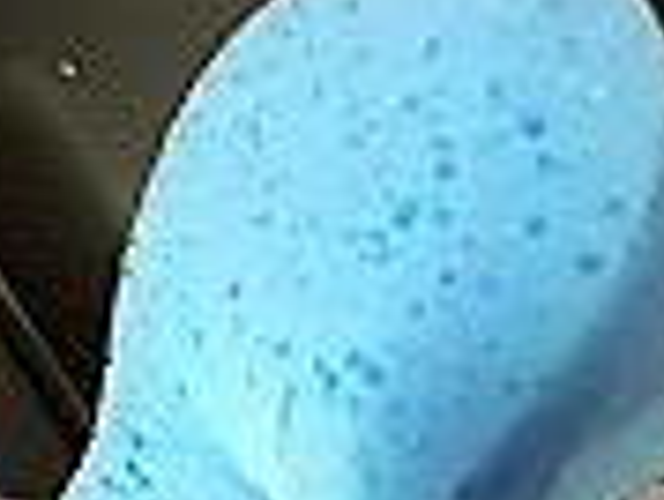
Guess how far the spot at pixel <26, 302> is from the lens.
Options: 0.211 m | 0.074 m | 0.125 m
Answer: 0.211 m
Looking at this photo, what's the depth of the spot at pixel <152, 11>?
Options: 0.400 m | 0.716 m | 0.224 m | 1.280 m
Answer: 0.224 m
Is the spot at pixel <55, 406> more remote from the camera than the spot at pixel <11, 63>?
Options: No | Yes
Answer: No
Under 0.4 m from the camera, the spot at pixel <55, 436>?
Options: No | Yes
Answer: Yes
